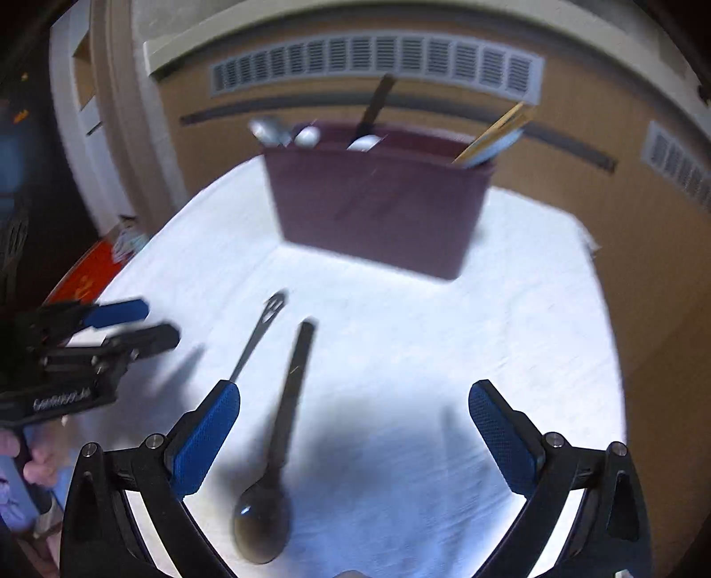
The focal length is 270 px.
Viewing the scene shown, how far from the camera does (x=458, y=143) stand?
195mm

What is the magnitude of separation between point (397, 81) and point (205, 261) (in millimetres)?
353

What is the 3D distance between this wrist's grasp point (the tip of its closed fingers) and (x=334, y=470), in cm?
6.0

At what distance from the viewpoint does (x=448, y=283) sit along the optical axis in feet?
0.740

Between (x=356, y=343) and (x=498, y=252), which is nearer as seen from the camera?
(x=356, y=343)

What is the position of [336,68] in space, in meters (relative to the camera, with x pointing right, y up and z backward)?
(-0.027, 0.359, -0.306)

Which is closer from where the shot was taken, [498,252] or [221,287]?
[221,287]

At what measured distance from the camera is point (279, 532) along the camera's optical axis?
104 millimetres

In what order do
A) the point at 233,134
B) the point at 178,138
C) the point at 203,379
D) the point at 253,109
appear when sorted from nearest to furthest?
the point at 203,379, the point at 253,109, the point at 233,134, the point at 178,138

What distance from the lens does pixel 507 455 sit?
2.80 inches

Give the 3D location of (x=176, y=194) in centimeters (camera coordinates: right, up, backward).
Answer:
(-49.4, 30.2, -60.3)

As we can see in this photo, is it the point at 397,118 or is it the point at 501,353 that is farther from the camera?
the point at 397,118

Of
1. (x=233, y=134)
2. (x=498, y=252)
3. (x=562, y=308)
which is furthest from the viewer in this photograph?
(x=233, y=134)

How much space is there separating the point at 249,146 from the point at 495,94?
0.463 m

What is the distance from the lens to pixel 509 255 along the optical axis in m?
0.249

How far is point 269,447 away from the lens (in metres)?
0.143

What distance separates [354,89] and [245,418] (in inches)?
17.44

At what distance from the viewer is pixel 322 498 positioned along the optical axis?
0.404 feet

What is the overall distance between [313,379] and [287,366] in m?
0.021

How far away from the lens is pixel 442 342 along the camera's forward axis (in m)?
0.188

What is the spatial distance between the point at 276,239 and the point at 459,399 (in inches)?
8.88

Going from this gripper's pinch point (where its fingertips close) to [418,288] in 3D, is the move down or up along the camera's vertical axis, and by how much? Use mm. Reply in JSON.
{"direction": "up", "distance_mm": 48}

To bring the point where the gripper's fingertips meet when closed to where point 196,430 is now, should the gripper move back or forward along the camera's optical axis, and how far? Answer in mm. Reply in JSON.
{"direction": "back", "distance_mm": 58}

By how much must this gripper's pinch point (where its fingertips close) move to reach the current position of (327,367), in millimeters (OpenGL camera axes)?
(-19, -7, -49)

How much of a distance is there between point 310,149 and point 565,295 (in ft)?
0.865

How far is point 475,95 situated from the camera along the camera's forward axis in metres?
0.270

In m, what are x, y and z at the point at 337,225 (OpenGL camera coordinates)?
(-0.014, 0.065, -0.223)
